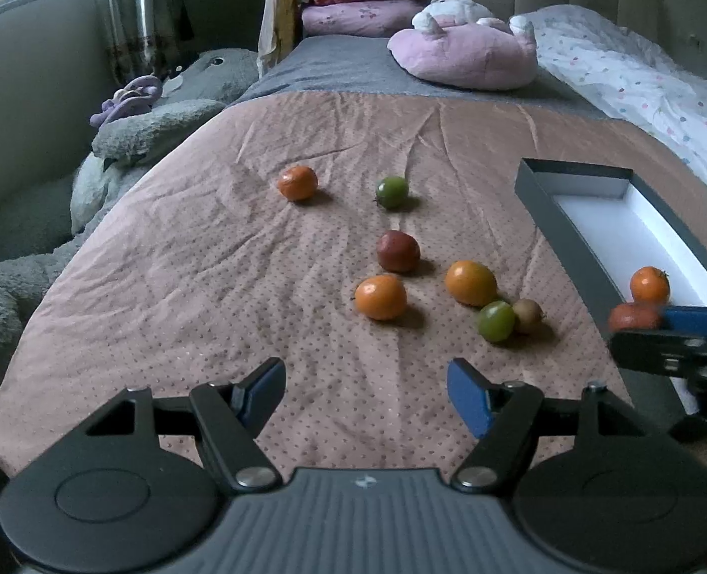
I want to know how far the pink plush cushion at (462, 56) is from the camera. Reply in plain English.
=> The z-distance from the camera to the pink plush cushion at (462, 56) is 23.2 inches.
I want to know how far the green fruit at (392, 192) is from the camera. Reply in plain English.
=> The z-distance from the camera to the green fruit at (392, 192) is 14.0 inches.
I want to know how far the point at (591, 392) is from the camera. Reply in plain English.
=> The z-distance from the camera to the point at (591, 392) is 3.4 inches.
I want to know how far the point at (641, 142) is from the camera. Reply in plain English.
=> The z-distance from the camera to the point at (641, 142) is 20.3 inches.
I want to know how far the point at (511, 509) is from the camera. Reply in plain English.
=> The z-distance from the camera to the point at (511, 509) is 2.0 inches.
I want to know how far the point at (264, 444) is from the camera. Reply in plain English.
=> The z-distance from the camera to the point at (264, 444) is 7.5 inches.
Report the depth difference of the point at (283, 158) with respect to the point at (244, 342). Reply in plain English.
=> Compared with the point at (244, 342), the point at (283, 158) is farther from the lens by 7.3 inches.
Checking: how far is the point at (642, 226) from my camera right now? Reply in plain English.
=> The camera sees the point at (642, 226) at a depth of 13.7 inches.
